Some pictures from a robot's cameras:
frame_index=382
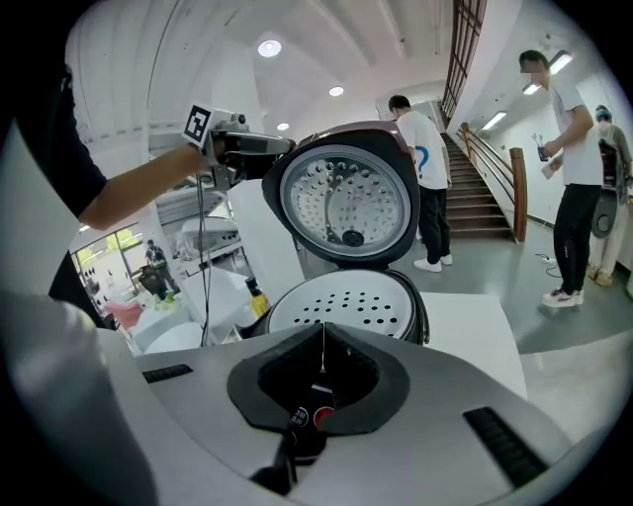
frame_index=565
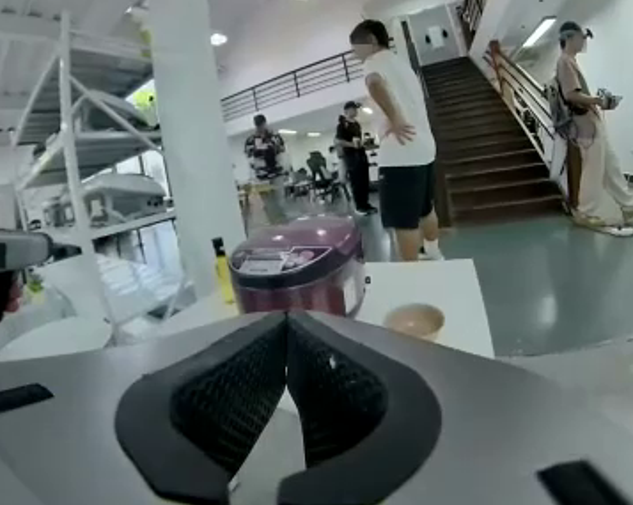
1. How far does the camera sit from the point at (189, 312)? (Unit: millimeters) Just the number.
784
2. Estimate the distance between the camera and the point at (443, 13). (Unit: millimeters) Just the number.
4717
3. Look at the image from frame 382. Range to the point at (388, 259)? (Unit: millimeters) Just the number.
301
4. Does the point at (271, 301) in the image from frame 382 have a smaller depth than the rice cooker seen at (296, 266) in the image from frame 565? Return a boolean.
False
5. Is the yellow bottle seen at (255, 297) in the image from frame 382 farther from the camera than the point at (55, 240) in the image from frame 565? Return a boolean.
False
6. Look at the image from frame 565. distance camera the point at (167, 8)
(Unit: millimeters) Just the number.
822
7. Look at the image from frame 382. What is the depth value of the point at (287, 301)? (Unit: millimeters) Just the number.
283
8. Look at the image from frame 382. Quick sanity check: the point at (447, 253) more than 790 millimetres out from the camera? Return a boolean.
True
